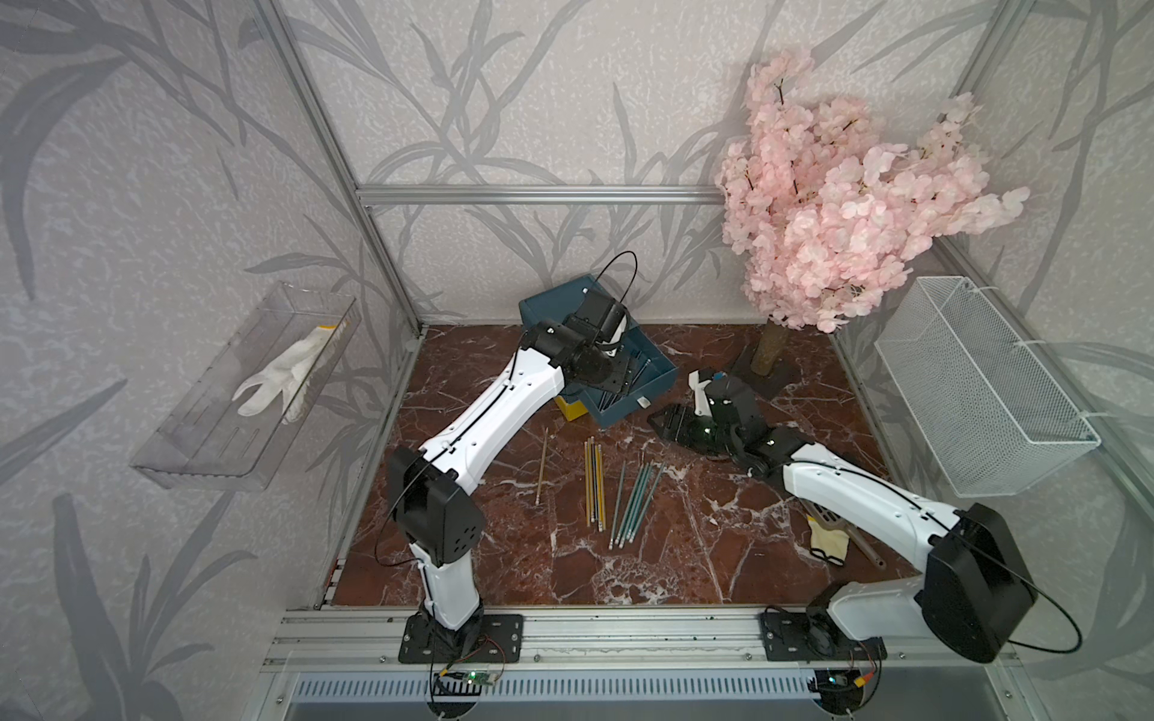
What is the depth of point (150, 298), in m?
0.556
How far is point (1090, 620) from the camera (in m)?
0.623
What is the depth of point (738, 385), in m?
0.647
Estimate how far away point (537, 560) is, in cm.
83.7
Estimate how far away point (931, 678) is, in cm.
71.4
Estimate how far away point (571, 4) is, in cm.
73.0
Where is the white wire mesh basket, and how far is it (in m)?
(993, 431), 0.629 m
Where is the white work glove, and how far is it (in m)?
(292, 376), 0.649 m
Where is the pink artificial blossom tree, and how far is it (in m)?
(823, 217), 0.627 m
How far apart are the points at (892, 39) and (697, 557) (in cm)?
98.6
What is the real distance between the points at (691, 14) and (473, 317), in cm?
87.1
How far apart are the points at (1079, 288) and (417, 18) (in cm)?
111.0
